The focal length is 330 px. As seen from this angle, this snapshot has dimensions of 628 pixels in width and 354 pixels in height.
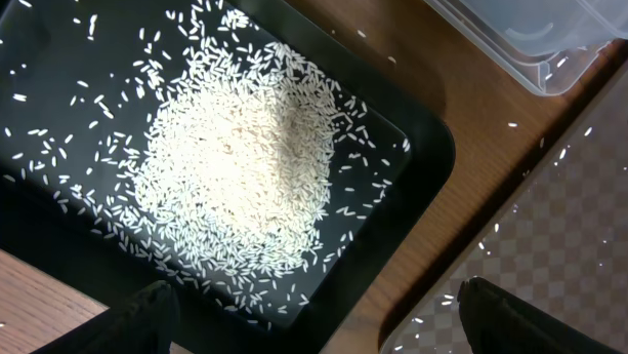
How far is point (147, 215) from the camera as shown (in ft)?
0.69

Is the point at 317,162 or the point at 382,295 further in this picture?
the point at 382,295

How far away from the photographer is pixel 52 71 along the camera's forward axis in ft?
0.64

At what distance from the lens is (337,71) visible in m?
0.20

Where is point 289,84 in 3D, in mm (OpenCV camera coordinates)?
(-15, -57, 206)

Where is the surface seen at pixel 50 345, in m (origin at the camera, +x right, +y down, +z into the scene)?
(-0.050, 0.032, 0.062)

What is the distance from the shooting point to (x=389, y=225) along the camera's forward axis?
0.698 ft

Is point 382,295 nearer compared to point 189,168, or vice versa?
point 189,168

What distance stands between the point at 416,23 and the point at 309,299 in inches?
7.66

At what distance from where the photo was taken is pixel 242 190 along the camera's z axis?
0.21 meters

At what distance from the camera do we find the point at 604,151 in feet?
0.76

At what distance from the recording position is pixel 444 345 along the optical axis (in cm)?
24.3

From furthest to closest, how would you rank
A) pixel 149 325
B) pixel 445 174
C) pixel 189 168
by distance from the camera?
1. pixel 189 168
2. pixel 445 174
3. pixel 149 325

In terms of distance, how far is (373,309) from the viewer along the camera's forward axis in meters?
0.24

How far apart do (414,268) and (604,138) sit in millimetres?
162

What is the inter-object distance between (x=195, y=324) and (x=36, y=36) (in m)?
0.20

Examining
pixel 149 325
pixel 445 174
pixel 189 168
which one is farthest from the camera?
pixel 189 168

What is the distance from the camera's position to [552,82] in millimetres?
219

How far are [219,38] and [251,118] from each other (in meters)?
0.05

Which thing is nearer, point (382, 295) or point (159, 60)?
point (159, 60)

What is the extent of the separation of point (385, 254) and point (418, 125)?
8.1cm

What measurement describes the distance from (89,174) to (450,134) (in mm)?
215

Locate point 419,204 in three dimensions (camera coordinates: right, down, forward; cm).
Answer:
(6.3, 1.7, 19.9)
